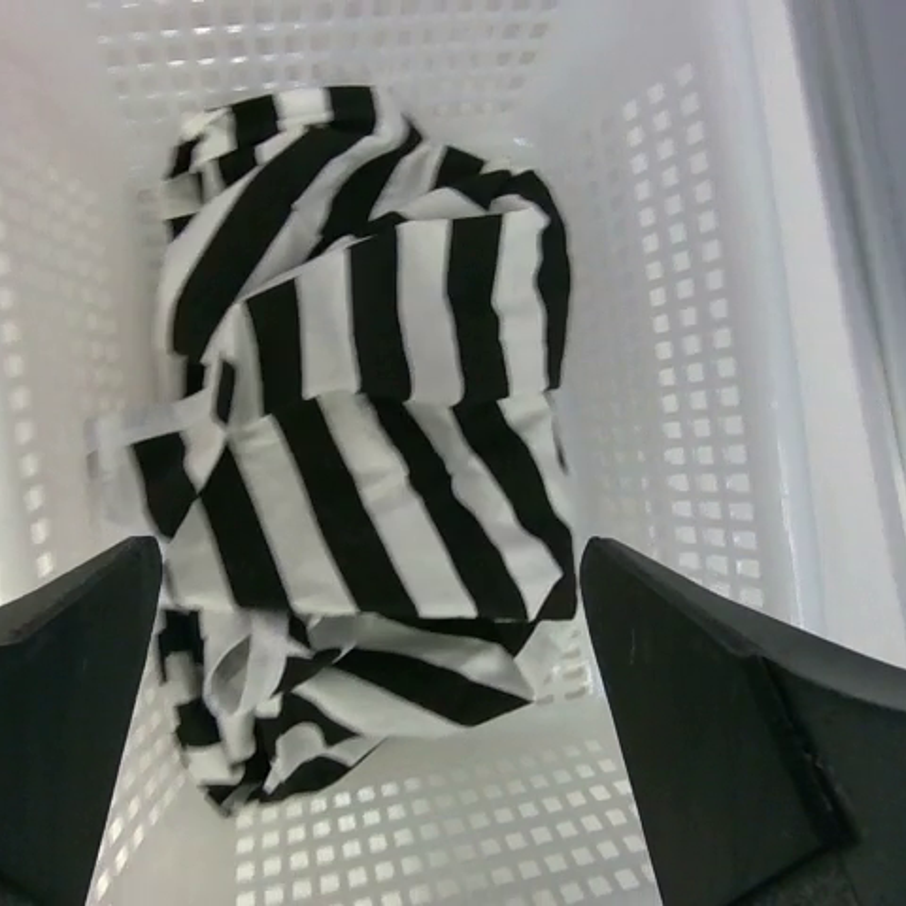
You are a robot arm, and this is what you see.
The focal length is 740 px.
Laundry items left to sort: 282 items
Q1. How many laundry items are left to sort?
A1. There are 282 items left to sort.

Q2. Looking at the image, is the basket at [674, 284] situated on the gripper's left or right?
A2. Right.

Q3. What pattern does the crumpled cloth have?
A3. The cloth has bold black and white stripes.

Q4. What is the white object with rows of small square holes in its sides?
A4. It is a plastic basket.

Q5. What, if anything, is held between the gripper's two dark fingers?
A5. The gripper's fingers are open and hold nothing between them.

